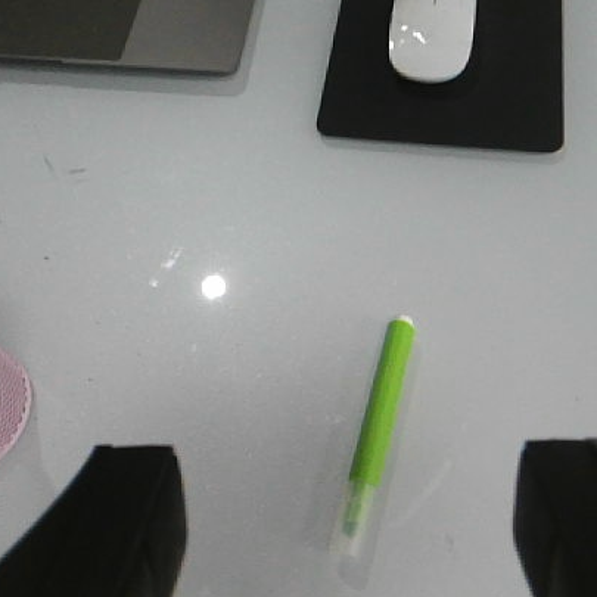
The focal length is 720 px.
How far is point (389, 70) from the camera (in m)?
0.514
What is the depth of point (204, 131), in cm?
49.6
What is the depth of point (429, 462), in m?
0.380
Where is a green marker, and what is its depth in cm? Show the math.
Position in the image: (398, 341)
Edge pixels: (346, 552), (405, 316)
Apparent size = √((405 − 346)² + (552 − 316)²) = 243 px
Physical size ≈ 13.0 cm
Depth = focal length × physical size ÷ apparent size = 720 × 13.0 ÷ 243 = 38.5 cm
